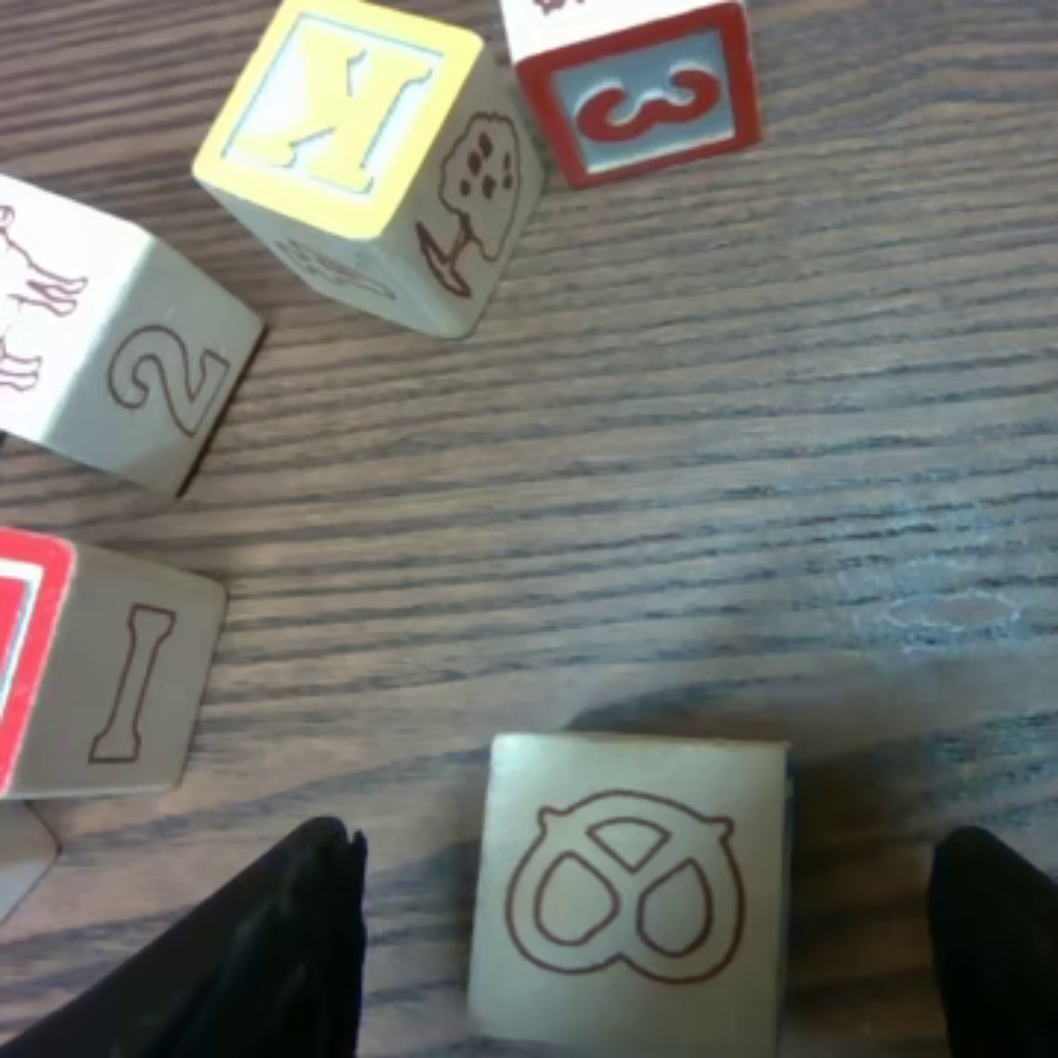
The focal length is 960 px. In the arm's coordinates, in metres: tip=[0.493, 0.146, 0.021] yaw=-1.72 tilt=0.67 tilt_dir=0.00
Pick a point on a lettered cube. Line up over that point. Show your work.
Lettered cube: pixel (57, 327)
Where the gripper would land: (671, 875)
Error right in the image ≈ -0.077 m
Error up in the image ≈ 0.062 m
Image right, in the arm's axes = (cos(yaw), sin(yaw)) = (cos(-1.72), sin(-1.72)) = (-0.149, -0.989)
Image up, in the arm's axes = (-sin(yaw), cos(yaw)) = (0.989, -0.149)
Move = error right × image right + error up × image up = -0.077 × (-0.149, -0.989) + 0.062 × (0.989, -0.149) = (0.073, 0.067) m
Target = tip + move = (0.493, 0.146) + (0.073, 0.067) = (0.566, 0.213) m
Length of the move = √(0.073² + 0.067²) = 0.099 m
Lined up before moving (within 0.02 m)? 0.099 ≥ 0.02, so no
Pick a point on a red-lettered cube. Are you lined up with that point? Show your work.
Red-lettered cube: pixel (633, 69)
Where the gripper would land: (671, 875)
Error right in the image ≈ -0.006 m
Error up in the image ≈ 0.097 m
Image right, in the arm's axes = (cos(yaw), sin(yaw)) = (cos(-1.72), sin(-1.72)) = (-0.149, -0.989)
Image up, in the arm's axes = (-sin(yaw), cos(yaw)) = (0.989, -0.149)
Move = error right × image right + error up × image up = -0.006 × (-0.149, -0.989) + 0.097 × (0.989, -0.149) = (0.097, -0.009) m
Target = tip + move = (0.493, 0.146) + (0.097, -0.009) = (0.590, 0.137) m
Length of the move = √(0.097² + (-0.009)²) = 0.097 m
Lined up (within 0.02 m)? 0.097 ≥ 0.02, so no
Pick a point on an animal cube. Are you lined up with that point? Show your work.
Animal cube: pixel (371, 163)
Where the gripper would land: (671, 875)
Error right in the image ≈ -0.037 m
Error up in the image ≈ 0.081 m
Image right, in the arm's axes = (cos(yaw), sin(yaw)) = (cos(-1.72), sin(-1.72)) = (-0.149, -0.989)
Image up, in the arm's axes = (-sin(yaw), cos(yaw)) = (0.989, -0.149)
Move = error right × image right + error up × image up = -0.037 × (-0.149, -0.989) + 0.081 × (0.989, -0.149) = (0.086, 0.025) m
Target = tip + move = (0.493, 0.146) + (0.086, 0.025) = (0.579, 0.171) m
Length of the move = √(0.086² + 0.025²) = 0.090 m
Lined up (within 0.02 m)? 0.090 ≥ 0.02, so no
